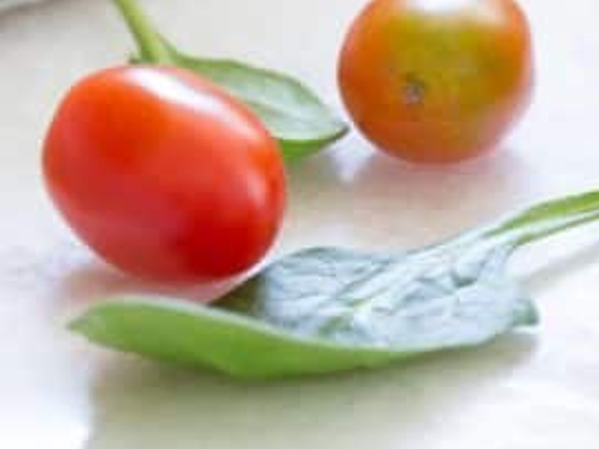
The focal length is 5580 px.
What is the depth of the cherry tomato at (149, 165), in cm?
59.1
